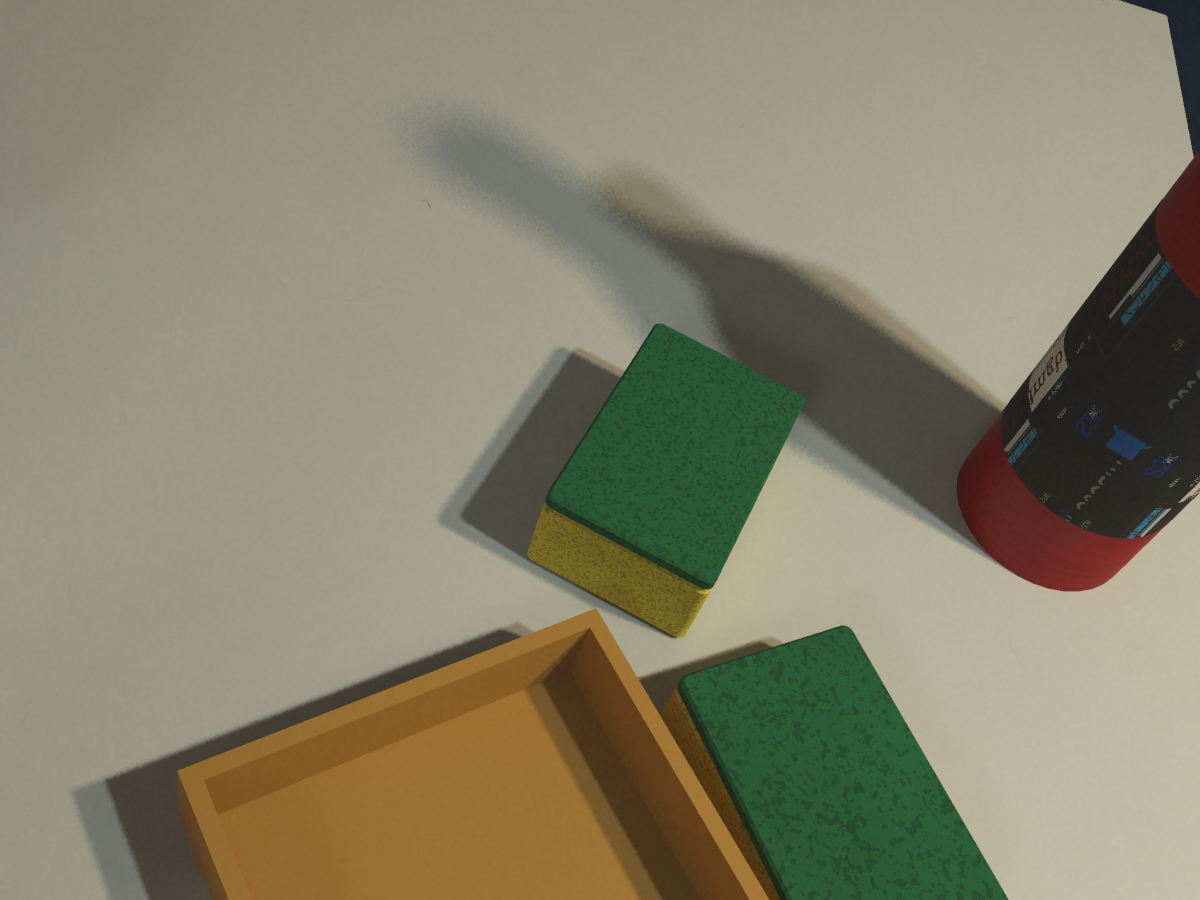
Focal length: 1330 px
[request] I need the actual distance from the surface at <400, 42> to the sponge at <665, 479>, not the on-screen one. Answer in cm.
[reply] 30 centimetres
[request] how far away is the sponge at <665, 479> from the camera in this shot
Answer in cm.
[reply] 47 centimetres
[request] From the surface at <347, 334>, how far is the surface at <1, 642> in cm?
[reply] 18 centimetres
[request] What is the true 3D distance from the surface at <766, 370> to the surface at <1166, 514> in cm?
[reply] 17 centimetres
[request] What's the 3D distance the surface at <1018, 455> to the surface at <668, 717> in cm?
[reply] 17 centimetres
